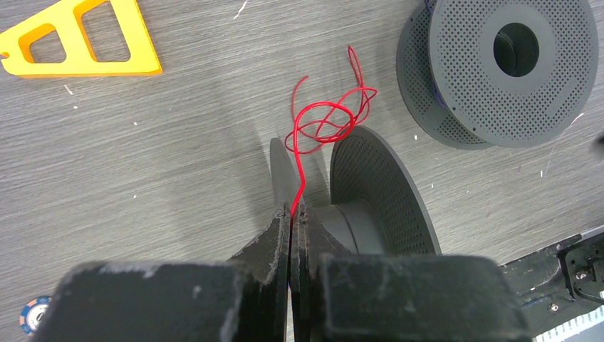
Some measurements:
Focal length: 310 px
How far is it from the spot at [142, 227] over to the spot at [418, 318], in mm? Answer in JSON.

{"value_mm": 332}

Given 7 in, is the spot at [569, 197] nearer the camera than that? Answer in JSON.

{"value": false}

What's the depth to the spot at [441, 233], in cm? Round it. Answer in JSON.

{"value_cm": 37}

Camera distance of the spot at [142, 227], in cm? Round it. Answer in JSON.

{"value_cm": 31}

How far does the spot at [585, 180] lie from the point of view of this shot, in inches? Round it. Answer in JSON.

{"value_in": 16}

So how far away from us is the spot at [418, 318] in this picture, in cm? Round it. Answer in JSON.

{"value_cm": 3}

